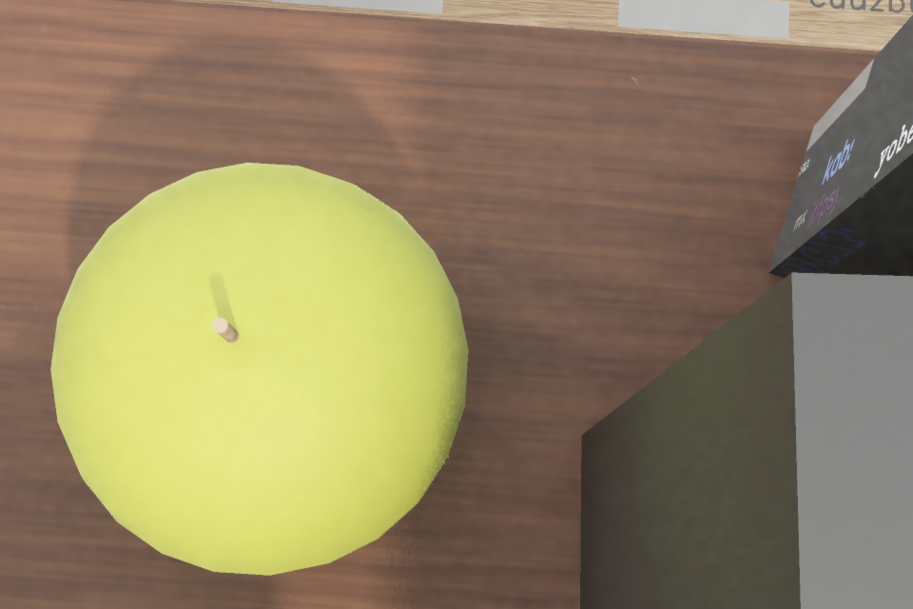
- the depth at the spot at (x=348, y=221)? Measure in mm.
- 213 millimetres.
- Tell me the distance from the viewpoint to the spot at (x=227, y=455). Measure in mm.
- 198 millimetres.
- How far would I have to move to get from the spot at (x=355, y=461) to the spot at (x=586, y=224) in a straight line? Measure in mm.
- 102 millimetres.
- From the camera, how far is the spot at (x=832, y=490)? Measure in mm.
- 100 millimetres.
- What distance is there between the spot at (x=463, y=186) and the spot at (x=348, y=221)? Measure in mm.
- 73 millimetres.
